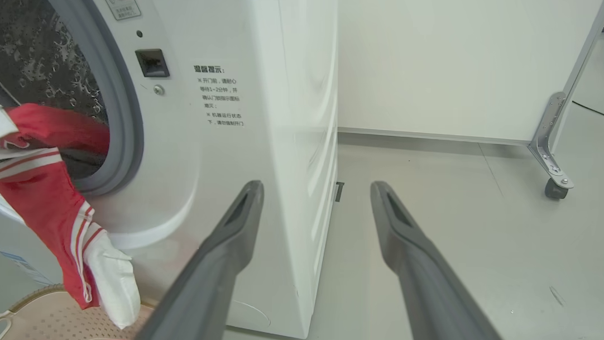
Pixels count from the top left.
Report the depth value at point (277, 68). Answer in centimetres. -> The camera is separated from point (277, 68) by 21.7cm.
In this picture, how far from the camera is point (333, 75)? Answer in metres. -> Along the camera's viewing axis, point (333, 75) is 0.576m out.
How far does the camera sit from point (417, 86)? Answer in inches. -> The camera is separated from point (417, 86) by 30.9in.
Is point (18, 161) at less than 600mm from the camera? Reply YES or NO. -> YES
